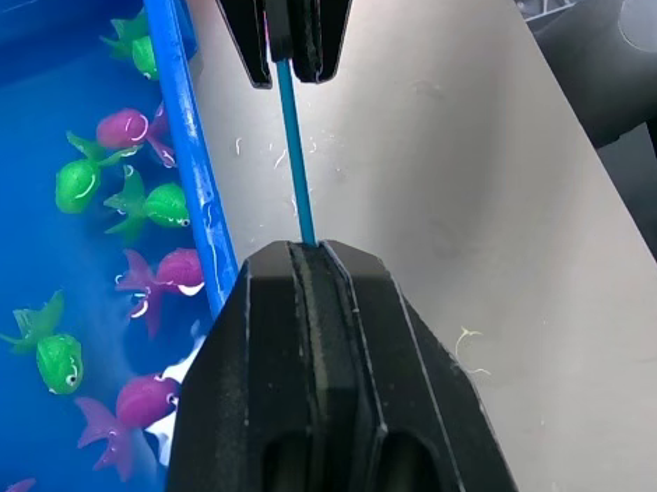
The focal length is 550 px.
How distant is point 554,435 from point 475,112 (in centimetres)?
15.5

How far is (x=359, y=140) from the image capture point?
0.906ft

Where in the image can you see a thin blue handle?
(294, 155)

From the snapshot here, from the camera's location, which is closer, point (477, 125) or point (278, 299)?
point (278, 299)

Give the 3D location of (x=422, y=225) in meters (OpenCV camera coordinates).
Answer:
(0.043, -0.009, 0.256)

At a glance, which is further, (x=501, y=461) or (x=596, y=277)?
(x=596, y=277)

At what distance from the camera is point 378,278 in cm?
7.4

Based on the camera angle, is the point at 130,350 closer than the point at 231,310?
No

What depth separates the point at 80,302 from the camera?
0.22 meters

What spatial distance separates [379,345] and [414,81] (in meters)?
0.25

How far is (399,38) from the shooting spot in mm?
302

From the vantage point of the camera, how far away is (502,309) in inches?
9.43

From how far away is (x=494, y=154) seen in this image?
270 mm

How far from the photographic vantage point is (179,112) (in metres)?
0.17

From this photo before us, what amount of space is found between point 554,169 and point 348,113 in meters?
0.10

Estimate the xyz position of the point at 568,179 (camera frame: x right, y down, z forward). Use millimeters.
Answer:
(111, -31, 262)

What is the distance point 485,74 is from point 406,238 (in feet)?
0.34

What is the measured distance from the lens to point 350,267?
7.5cm
